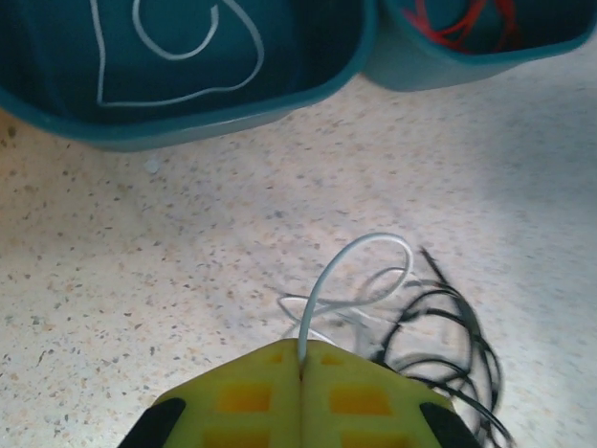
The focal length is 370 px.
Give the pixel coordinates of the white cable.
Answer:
[359,258]

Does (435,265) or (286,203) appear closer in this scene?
(286,203)

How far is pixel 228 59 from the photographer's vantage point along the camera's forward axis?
206 mm

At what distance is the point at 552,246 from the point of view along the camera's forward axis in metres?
0.282

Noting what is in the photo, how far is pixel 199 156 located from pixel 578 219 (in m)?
0.292

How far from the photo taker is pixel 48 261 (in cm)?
17.4

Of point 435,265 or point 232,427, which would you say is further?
point 435,265

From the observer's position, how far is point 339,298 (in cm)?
22.1

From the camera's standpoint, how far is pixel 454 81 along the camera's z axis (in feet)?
0.780

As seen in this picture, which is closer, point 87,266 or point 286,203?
point 87,266

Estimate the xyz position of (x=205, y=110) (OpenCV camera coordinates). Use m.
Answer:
(-0.050, -0.061, 0.200)

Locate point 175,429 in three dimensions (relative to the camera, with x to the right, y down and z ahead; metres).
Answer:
(-0.018, 0.031, 0.055)

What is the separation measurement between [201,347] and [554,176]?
28.6 centimetres

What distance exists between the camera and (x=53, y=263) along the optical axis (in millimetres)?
175

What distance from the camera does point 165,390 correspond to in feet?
0.610

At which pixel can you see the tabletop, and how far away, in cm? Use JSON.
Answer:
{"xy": [134, 282], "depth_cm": 18.5}

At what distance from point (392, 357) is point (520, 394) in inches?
4.30

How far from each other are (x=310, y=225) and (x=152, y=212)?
87 millimetres

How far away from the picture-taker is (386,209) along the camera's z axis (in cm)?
23.6
